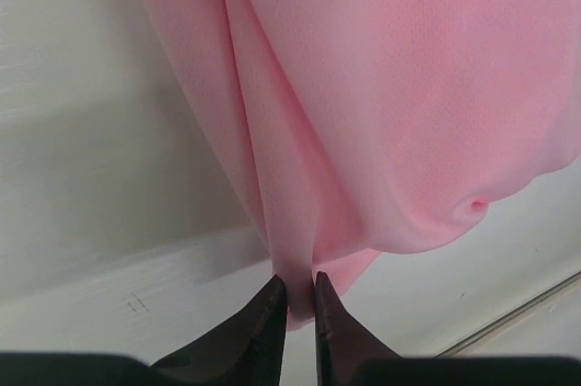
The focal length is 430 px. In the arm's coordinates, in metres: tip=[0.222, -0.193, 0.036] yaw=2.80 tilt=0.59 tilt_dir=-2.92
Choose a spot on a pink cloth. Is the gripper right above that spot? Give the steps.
Pink cloth: at (373, 100)
Going straight down, the gripper lands at: (298, 278)
Error right in the image ≈ 0.027 m
Error up in the image ≈ 0.057 m
Image right, in the arm's axes = (cos(yaw), sin(yaw)) = (cos(2.80), sin(2.80)) = (-0.942, 0.335)
Image up, in the arm's axes = (-sin(yaw), cos(yaw)) = (-0.335, -0.942)
Move = error right × image right + error up × image up = 0.027 × (-0.942, 0.335) + 0.057 × (-0.335, -0.942) = (-0.045, -0.045) m
Target = tip + move = (0.222, -0.193) + (-0.045, -0.045) = (0.177, -0.238) m
Length of the move = √((-0.045)² + (-0.045)²) = 0.064 m
Lined up (within 0.02 m)? 0.064 ≥ 0.02, so no
